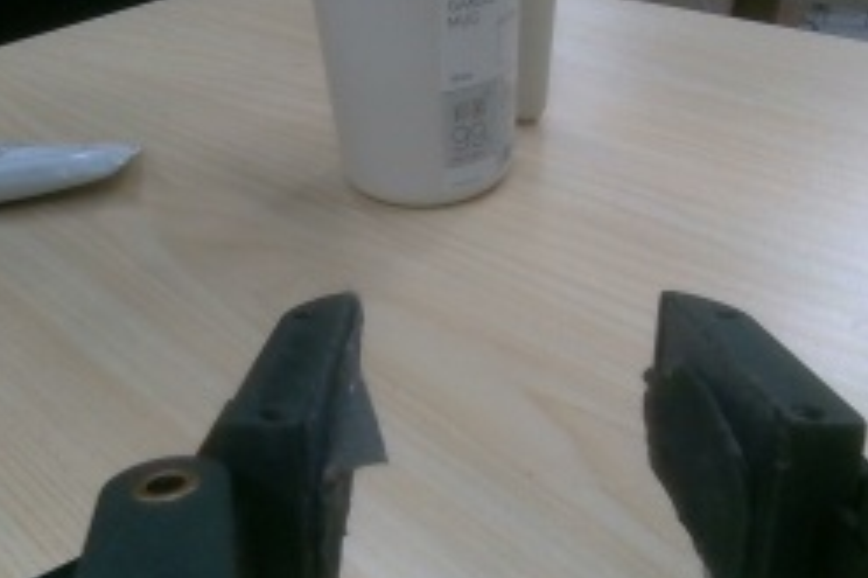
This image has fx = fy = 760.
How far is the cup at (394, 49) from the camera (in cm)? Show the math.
Real size ≈ 6.6 cm
Edges: (323, 49), (516, 49)
Size in pixels = 516 − 323 = 193 px
Depth = focal length × real size / size in pixels = 760 × 6.6 / 193 = 26.0 cm
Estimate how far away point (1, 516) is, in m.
0.184
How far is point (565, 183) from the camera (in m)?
0.300
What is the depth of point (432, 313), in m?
0.240
